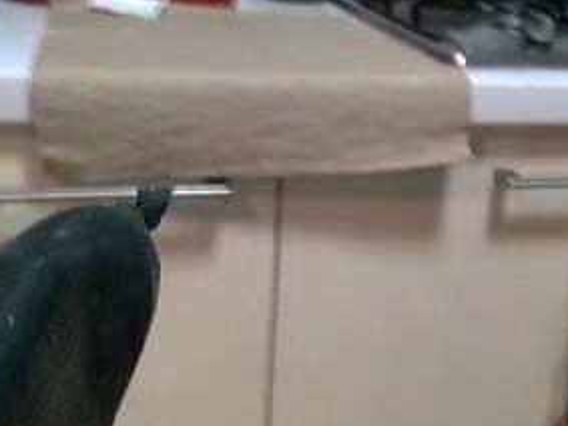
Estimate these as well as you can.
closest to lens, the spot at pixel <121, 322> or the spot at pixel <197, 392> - The spot at pixel <121, 322>.
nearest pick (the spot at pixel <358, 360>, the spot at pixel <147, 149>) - The spot at pixel <147, 149>.
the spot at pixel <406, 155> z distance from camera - 63.9 cm.
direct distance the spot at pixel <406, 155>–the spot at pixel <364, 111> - 5.1 cm.
